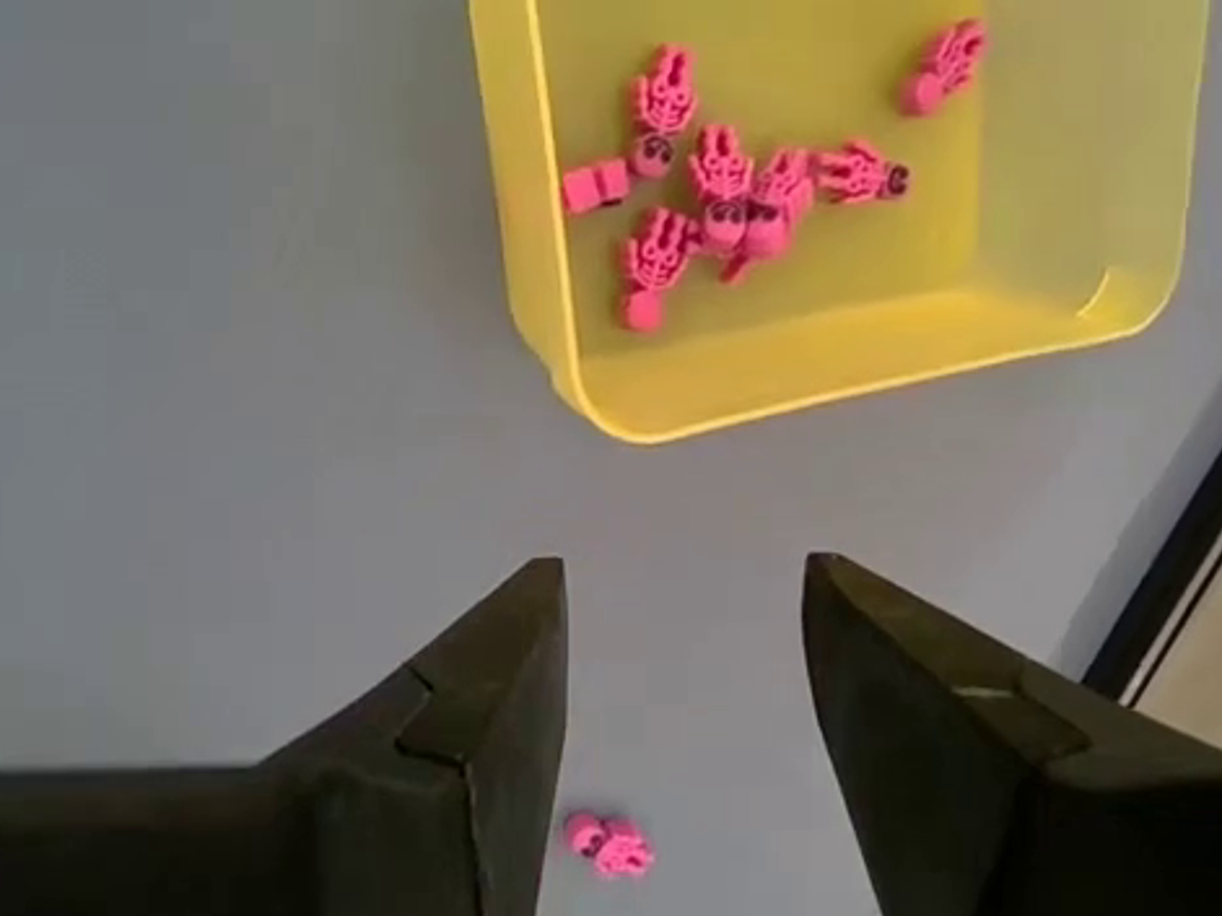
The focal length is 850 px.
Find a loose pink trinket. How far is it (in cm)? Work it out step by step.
Position in the image: (605, 844)
Endpoints: (566, 843), (647, 843)
Apparent span = 647 - 566 = 81 px
Physical span ≈ 2.9 cm
Depth = focal length × physical span / apparent span = 850 × 2.9 / 81 = 30.4 cm
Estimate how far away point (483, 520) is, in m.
0.25
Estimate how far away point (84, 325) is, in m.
0.20
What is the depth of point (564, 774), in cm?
28.4
